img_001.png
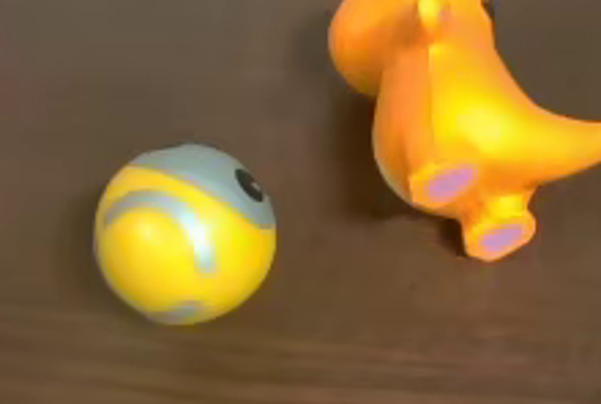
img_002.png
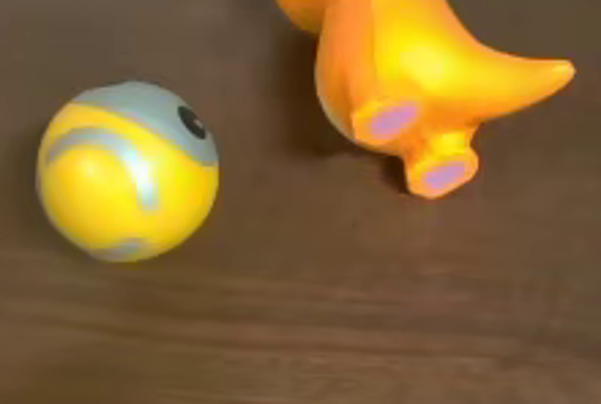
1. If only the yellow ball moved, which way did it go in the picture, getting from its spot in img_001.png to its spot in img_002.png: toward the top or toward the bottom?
Toward the top
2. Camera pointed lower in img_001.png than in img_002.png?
No
